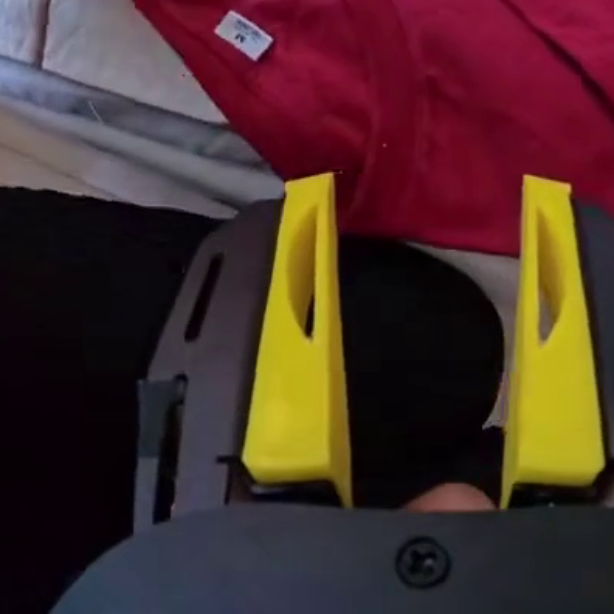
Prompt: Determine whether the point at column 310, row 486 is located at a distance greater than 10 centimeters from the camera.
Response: no

